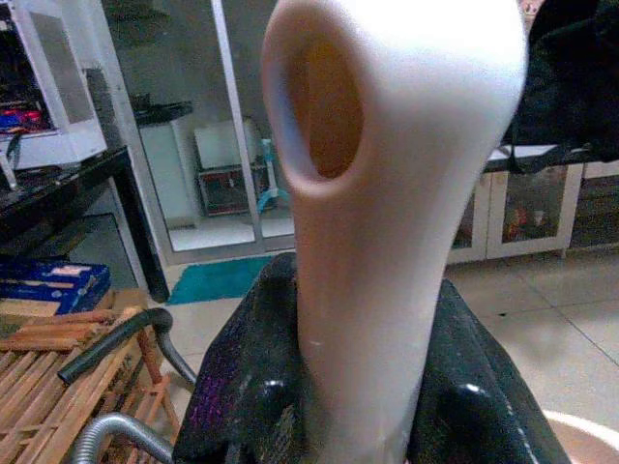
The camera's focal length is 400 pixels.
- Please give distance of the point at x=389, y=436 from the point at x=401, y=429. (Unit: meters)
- Approximately 0.002 m.
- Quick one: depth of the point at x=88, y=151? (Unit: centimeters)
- Approximately 116.6 cm.
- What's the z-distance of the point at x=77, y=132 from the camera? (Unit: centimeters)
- Approximately 112.5 cm.
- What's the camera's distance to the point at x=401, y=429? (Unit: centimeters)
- Approximately 6.1 cm.
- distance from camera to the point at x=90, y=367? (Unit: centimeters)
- Approximately 68.8 cm.
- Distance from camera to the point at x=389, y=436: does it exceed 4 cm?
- Yes.
